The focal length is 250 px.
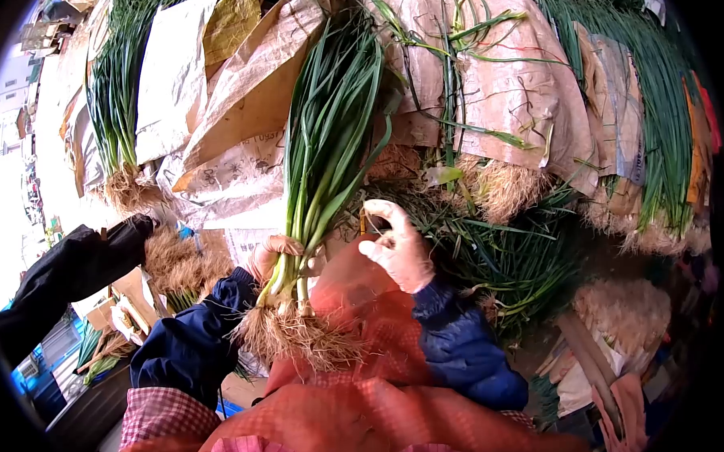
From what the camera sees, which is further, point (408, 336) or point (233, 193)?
point (233, 193)

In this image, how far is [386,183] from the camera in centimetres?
72.2

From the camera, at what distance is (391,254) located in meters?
0.323

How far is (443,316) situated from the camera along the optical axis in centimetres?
28.9

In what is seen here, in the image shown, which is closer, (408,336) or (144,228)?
(408,336)

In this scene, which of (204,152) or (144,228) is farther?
(144,228)

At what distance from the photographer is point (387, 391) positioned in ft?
0.744

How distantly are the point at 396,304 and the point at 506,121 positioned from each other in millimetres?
426

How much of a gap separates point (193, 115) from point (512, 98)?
2.172ft

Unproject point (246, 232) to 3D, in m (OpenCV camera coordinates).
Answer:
(-0.623, 0.042, 1.239)

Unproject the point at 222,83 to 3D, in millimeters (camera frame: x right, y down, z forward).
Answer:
(-239, -244, 323)

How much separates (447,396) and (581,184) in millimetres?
564

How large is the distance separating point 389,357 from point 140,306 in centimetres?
321.4

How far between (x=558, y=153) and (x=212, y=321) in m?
0.689

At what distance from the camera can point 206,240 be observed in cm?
129.6

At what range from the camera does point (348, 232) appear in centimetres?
112.0

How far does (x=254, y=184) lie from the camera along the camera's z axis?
52.6 cm

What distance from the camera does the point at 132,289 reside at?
1.851 m

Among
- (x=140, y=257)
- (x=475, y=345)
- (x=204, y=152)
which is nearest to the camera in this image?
(x=475, y=345)

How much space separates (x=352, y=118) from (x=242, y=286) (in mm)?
301

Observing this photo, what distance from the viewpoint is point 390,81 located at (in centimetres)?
49.5

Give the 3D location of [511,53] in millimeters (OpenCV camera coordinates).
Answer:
(305, -335, 333)

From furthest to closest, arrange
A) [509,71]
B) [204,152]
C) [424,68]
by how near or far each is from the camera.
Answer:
[424,68] → [509,71] → [204,152]
